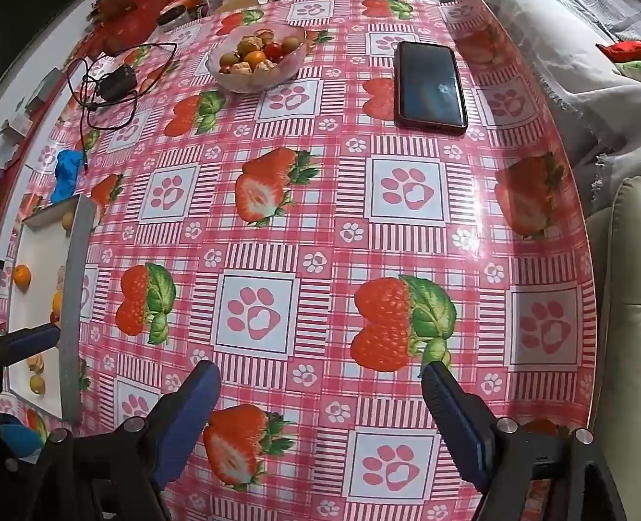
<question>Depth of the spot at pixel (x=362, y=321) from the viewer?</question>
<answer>23.0 cm, roughly.</answer>
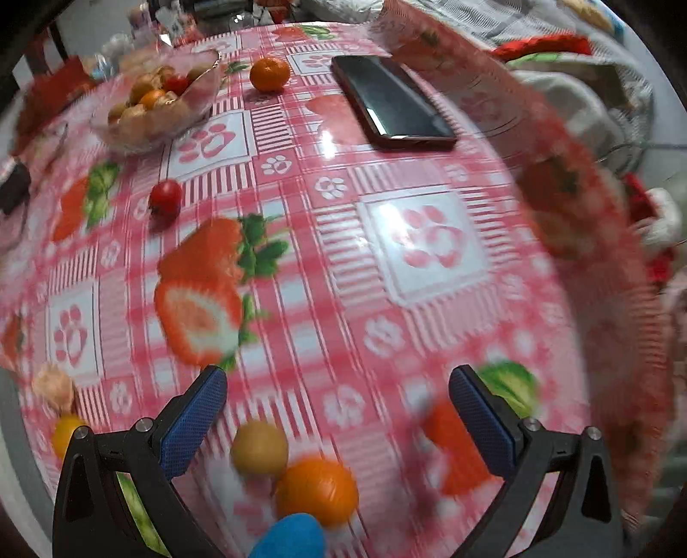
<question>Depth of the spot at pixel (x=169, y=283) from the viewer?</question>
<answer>12.6 cm, roughly.</answer>
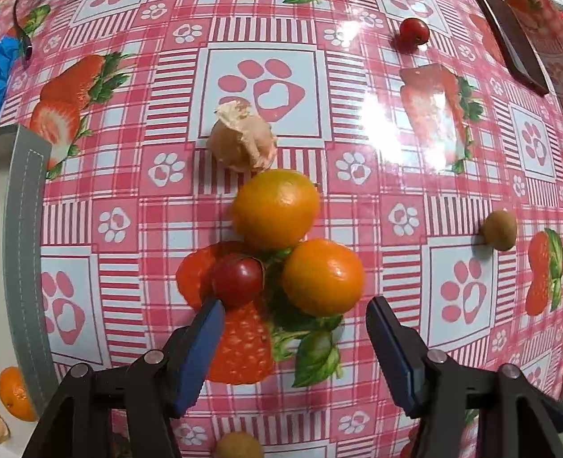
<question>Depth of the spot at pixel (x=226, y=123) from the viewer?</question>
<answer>10.3 cm, roughly.</answer>
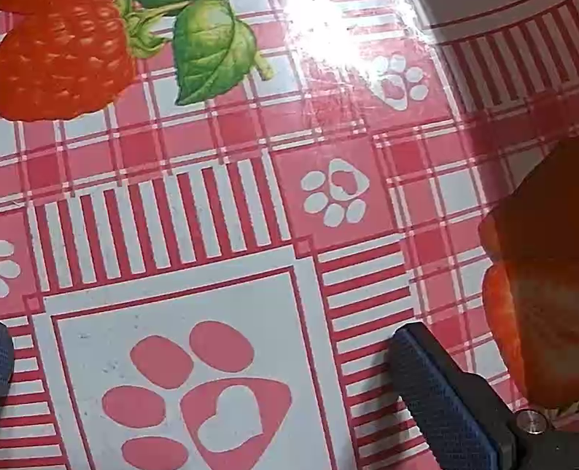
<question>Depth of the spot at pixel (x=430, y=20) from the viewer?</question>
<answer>13.1 cm, roughly.</answer>
